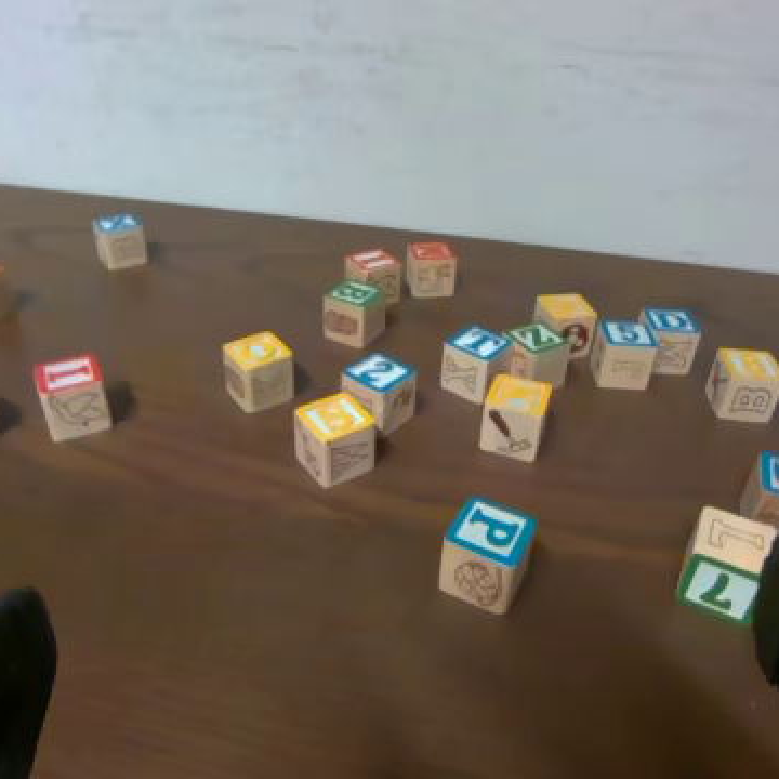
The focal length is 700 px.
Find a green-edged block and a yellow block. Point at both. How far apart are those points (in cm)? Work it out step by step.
Green-edged block: at (717, 587), depth ≈ 27.9 cm
Yellow block: at (256, 349), depth ≈ 38.3 cm
Difference across the image ≈ 22.8 cm
Depth difference = 38.3 - 27.9 = 10.4 cm
Straight-line distance = √(difference across the image² + depth difference²) = √(22.8² + 10.4²) = 25.1 cm
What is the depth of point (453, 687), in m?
0.257
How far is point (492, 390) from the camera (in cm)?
36.1
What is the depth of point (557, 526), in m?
0.325
